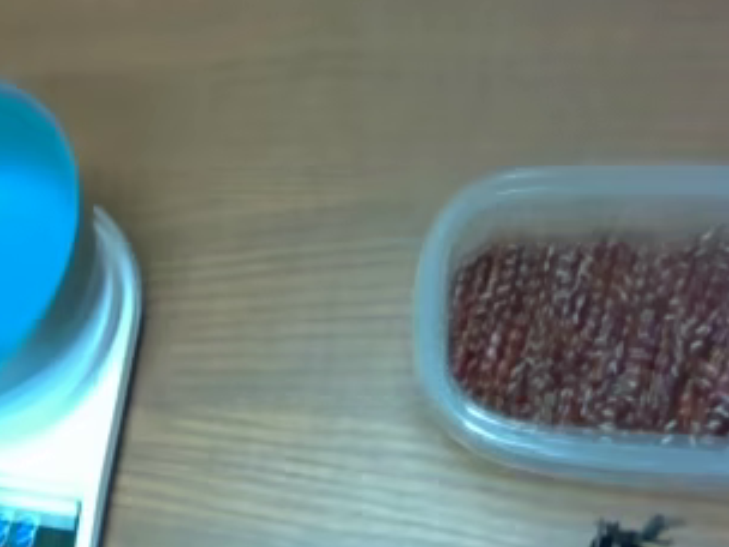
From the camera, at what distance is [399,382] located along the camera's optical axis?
385mm

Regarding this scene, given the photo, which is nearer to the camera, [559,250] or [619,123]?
[559,250]

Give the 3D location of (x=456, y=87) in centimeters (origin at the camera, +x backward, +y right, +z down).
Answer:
(-45.0, 4.8, -10.2)

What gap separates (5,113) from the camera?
1.177ft

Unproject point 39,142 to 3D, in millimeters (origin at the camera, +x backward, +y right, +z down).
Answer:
(-362, -159, -65)

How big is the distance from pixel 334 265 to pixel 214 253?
66 mm

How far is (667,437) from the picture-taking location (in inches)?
12.43

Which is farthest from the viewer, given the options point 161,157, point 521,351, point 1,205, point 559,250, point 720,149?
point 161,157

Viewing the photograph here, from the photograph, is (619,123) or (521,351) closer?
(521,351)

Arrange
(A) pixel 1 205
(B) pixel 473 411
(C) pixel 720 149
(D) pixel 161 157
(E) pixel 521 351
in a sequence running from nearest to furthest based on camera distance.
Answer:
(B) pixel 473 411, (E) pixel 521 351, (A) pixel 1 205, (C) pixel 720 149, (D) pixel 161 157

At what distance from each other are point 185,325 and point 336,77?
0.557 ft

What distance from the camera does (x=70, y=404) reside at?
36.2cm

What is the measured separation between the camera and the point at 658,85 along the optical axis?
0.439m

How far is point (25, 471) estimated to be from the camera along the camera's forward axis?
0.356m

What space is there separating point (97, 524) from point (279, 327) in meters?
0.132

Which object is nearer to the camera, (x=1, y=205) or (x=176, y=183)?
(x=1, y=205)

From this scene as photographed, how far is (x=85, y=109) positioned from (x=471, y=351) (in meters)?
0.288

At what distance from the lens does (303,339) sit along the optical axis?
39.6 centimetres

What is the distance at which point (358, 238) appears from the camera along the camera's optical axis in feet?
1.368

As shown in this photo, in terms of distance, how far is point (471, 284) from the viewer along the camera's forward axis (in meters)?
0.356

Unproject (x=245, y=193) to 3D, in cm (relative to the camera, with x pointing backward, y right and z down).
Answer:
(-43.4, -6.7, -4.5)

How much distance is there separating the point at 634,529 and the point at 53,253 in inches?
11.64

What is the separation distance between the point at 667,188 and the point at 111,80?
321mm
